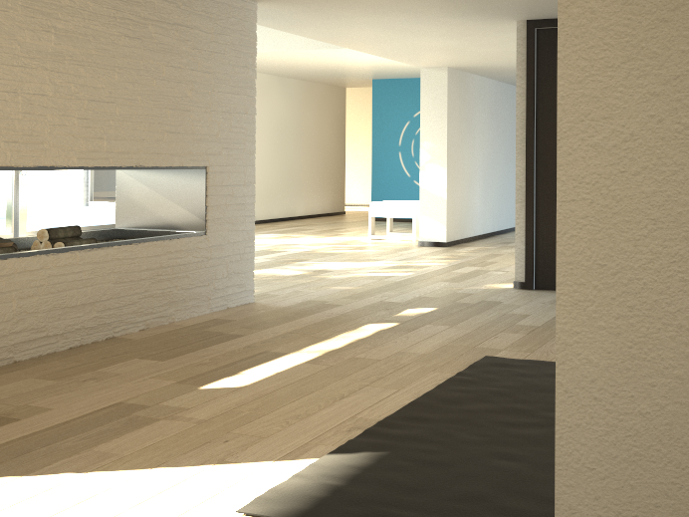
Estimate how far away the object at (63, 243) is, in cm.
471.4
